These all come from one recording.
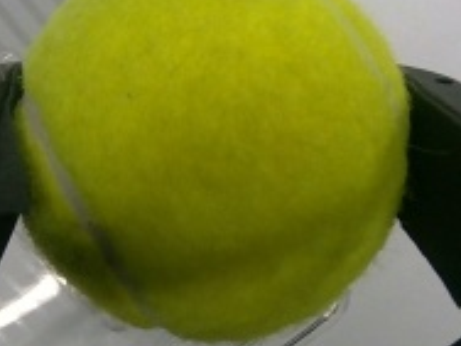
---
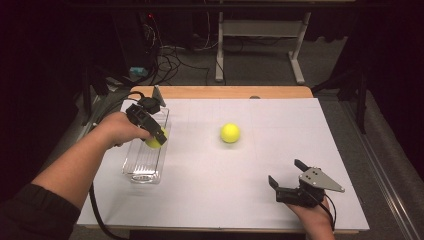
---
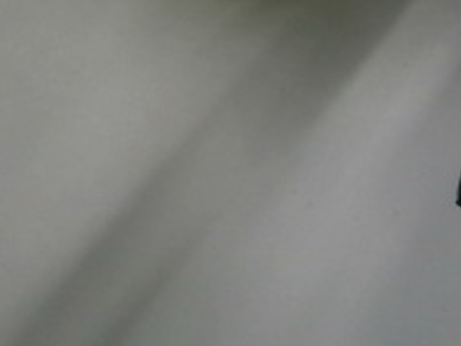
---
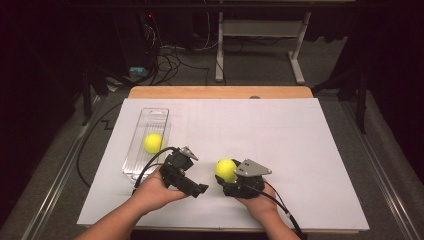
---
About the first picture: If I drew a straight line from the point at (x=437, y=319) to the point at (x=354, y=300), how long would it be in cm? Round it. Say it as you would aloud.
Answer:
Five centimetres.
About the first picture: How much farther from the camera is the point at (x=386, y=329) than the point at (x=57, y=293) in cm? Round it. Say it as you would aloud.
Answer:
Five centimetres.
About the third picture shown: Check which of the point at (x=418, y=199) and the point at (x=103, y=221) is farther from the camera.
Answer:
The point at (x=418, y=199).
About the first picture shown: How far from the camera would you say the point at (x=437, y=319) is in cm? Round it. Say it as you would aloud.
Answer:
Twenty-nine centimetres.
